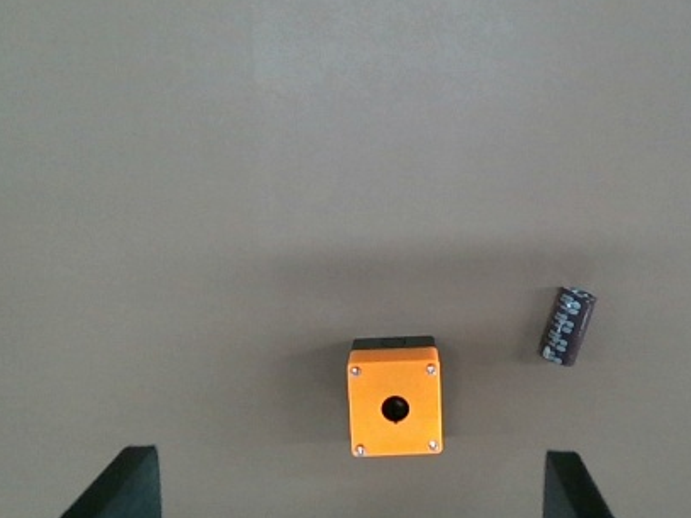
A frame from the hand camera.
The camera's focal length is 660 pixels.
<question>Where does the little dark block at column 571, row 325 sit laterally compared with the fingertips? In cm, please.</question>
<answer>15 right</answer>
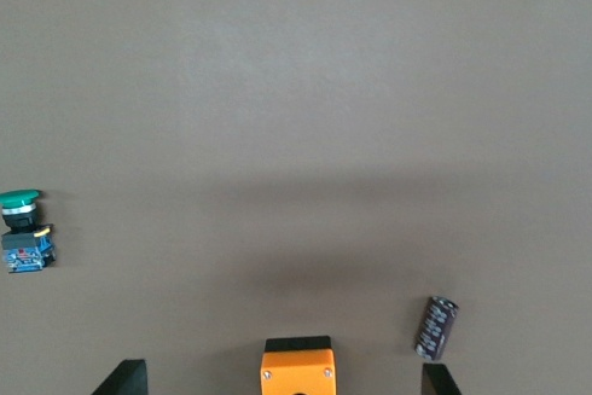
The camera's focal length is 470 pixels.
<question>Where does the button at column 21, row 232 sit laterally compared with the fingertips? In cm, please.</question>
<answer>28 left</answer>
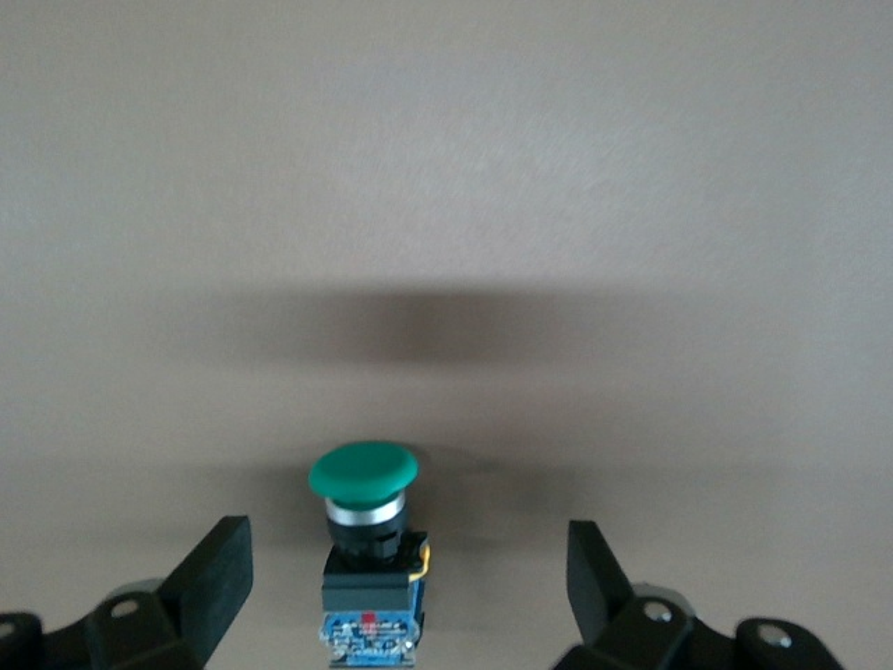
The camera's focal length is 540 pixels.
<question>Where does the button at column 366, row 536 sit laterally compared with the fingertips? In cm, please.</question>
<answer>2 left</answer>
